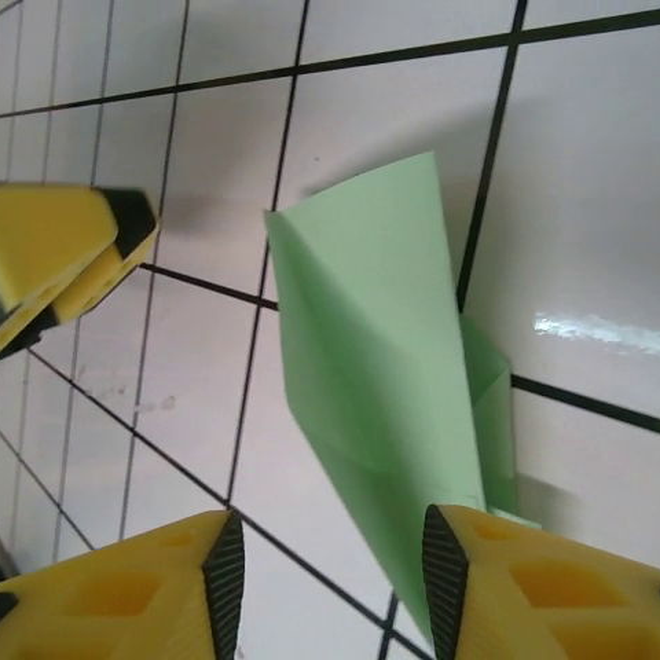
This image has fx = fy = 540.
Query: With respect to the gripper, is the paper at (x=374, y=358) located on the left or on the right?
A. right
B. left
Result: A
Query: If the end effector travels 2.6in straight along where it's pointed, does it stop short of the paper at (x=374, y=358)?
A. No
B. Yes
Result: B
